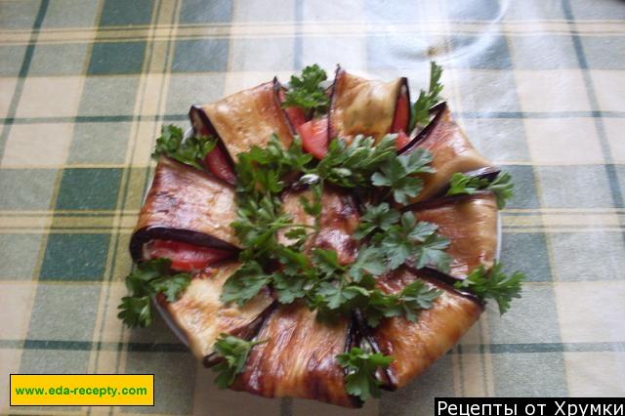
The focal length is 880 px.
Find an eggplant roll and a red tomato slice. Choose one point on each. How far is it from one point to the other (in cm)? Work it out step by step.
Eggplant roll: at (298, 357), depth: about 52.1 cm
Red tomato slice: at (185, 254), depth: about 56.0 cm
Gap across the image: about 9.4 cm
Depth gap = 56.0 - 52.1 = 3.9 cm
Total distance = sqrt(gap across the image^2 + depth gap^2) = sqrt(9.4^2 + 3.9^2) = 10.2 cm
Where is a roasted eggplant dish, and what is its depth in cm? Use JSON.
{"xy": [318, 235], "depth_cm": 56.6}
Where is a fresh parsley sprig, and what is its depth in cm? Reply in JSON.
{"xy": [399, 240], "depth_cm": 54.6}
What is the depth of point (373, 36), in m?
0.730
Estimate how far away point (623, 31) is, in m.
0.721
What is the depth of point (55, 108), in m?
0.709
